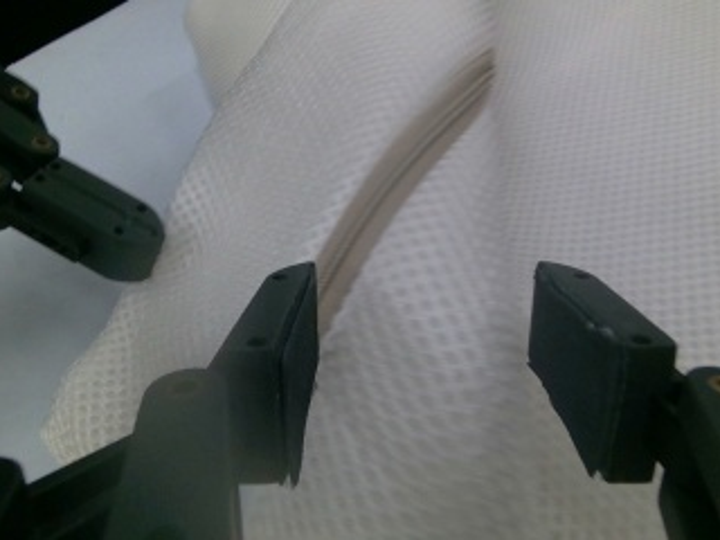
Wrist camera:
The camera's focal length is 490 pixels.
Operator: Depth to the point at (298,187), please. [inches] Just the number.
Robot: 6.5
Operator: what's the real distance the point at (77,59) to the point at (147,300)
[inches] Just the number.
Robot: 13.6
Operator: Tell me the depth offset from the point at (113,120) to the point at (77,59). [inches] Just the number.
Robot: 3.1
